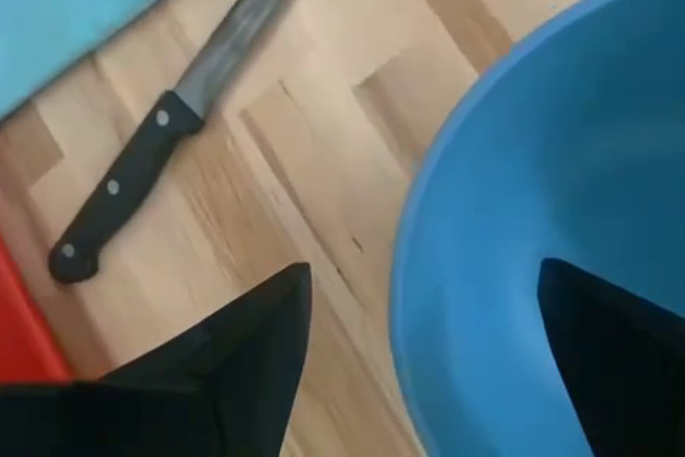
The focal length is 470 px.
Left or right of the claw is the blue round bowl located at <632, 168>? right
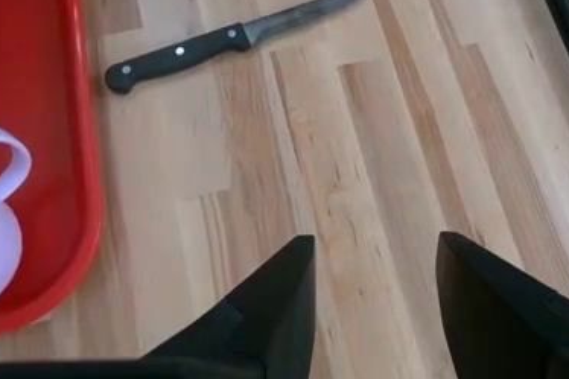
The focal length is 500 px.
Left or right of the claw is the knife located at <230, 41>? left
